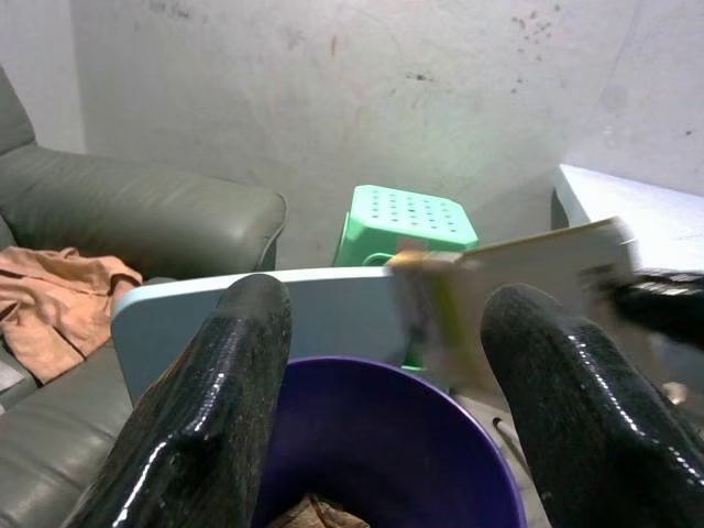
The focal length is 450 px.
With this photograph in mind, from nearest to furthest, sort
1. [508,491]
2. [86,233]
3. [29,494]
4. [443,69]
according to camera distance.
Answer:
[508,491], [29,494], [86,233], [443,69]

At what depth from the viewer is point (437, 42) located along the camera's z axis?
1.025m

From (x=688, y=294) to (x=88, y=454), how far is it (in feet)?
1.973

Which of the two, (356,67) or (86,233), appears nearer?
(86,233)

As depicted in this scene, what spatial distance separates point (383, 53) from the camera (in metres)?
1.067

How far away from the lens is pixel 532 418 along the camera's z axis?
7.9 centimetres

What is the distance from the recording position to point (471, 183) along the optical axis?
112.3 cm

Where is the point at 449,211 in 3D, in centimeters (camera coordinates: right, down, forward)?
(21.2, -11.2, 100.1)

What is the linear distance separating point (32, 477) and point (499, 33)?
1121 millimetres

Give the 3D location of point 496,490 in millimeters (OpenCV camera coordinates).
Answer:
(127, 204, 394)

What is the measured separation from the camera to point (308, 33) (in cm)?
109.9

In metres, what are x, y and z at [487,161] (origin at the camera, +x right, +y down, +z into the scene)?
(0.327, -0.247, 1.092)

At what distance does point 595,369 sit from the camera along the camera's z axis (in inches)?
2.56

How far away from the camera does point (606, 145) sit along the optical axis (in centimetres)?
101.0

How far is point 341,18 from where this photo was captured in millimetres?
1062

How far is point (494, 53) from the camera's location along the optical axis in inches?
39.45

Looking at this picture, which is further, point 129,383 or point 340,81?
point 340,81

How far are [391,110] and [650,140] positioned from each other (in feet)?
1.946

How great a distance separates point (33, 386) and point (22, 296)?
17.6 centimetres

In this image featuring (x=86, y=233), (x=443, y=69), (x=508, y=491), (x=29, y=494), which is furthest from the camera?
(x=443, y=69)

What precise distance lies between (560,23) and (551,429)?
1107 millimetres

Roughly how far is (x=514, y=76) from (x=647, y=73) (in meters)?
0.270

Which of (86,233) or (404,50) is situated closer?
(86,233)
